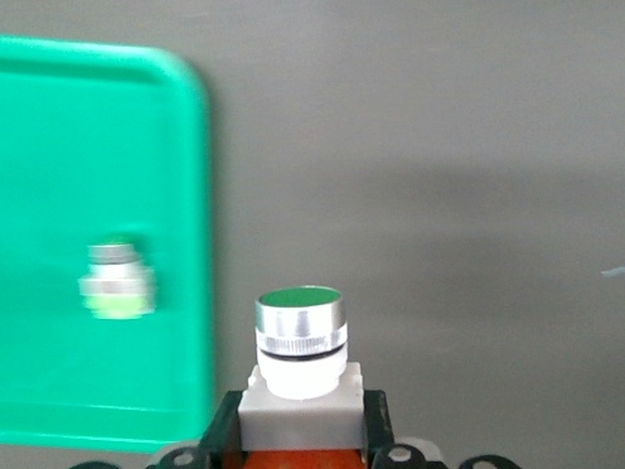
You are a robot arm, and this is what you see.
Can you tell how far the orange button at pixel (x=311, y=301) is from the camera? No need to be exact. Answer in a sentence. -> I can't tell, because I don't see any orange button.
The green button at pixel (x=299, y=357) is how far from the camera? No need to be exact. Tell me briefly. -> About 0.14 m.
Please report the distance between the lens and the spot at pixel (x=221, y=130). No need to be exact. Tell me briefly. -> About 0.36 m from the camera.
